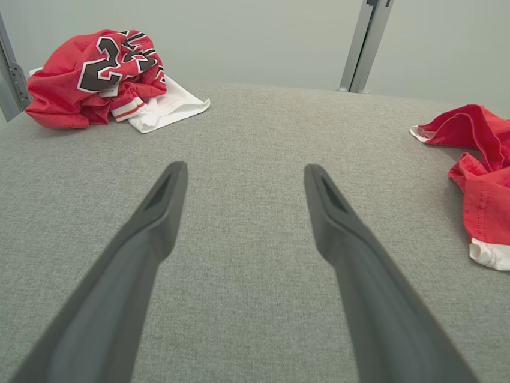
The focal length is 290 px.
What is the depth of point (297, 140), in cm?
35.4
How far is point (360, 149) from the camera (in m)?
0.347
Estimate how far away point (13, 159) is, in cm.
31.2
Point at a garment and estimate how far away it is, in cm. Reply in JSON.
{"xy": [102, 74], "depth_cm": 32.6}
